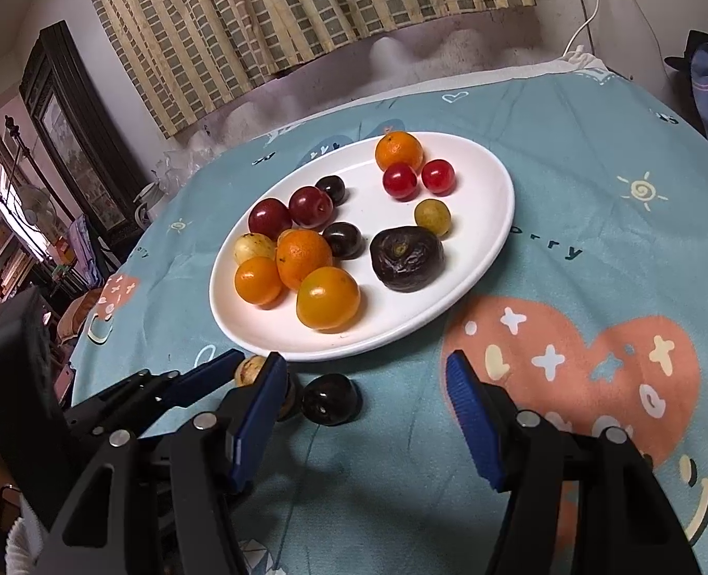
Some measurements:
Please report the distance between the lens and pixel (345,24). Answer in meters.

0.667 meters.

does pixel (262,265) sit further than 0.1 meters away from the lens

Yep.

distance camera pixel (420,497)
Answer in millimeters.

123 millimeters.

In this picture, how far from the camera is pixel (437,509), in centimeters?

11.6 centimeters.

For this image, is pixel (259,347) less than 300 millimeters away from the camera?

Yep.

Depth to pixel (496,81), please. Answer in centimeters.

38.3 centimeters.

